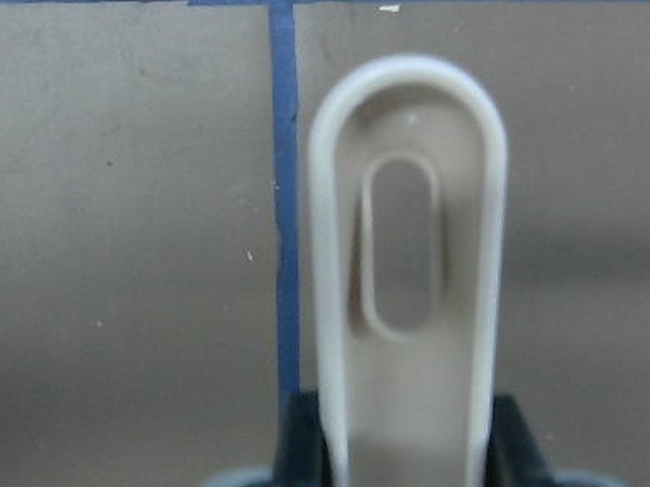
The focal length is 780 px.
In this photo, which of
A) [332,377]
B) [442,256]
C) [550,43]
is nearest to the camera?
[332,377]

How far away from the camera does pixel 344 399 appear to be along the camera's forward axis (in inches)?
5.71

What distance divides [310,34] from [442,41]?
5.4cm

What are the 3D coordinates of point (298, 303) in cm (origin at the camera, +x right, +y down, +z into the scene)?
(-1.1, 2.6, 34.1)

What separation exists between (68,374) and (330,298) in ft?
0.776

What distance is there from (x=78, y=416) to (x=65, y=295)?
0.055 m

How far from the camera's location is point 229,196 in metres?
0.334

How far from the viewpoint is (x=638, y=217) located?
1.076 ft

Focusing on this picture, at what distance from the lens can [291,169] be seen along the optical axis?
0.333m

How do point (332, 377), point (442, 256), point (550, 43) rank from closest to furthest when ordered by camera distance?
point (332, 377) < point (442, 256) < point (550, 43)

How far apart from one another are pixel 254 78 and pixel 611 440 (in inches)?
8.68

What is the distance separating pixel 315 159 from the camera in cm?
13.8

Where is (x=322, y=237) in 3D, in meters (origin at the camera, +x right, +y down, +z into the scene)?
(0.000, -0.001, 0.140)

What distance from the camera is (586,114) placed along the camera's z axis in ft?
1.065

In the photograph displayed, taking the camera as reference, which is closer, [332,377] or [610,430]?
[332,377]

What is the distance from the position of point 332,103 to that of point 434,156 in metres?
0.029

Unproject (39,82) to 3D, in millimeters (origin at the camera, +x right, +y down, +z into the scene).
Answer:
(-119, -68, 332)

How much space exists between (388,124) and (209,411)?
228 millimetres

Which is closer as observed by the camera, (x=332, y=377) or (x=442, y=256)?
(x=332, y=377)

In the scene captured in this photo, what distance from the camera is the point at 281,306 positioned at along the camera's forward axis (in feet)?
1.117

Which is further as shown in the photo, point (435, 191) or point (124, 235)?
point (124, 235)

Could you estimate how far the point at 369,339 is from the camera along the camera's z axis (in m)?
0.159

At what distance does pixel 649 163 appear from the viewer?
32.6 centimetres
